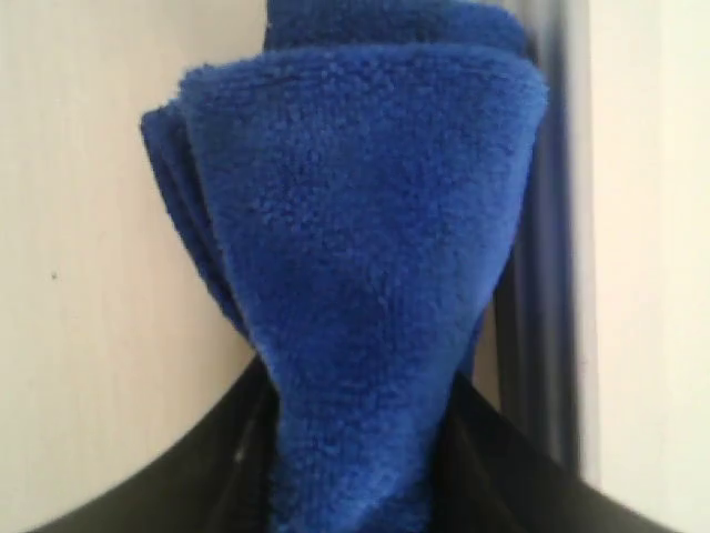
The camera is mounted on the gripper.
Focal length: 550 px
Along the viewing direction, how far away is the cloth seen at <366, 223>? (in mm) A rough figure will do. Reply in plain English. Its depth is about 75 millimeters.
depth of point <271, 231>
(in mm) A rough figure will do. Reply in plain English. It's 76 millimeters away.
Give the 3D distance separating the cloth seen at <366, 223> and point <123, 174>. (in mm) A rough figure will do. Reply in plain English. They're about 70 millimeters apart.
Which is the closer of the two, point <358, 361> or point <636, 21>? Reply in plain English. Going with point <358, 361>.
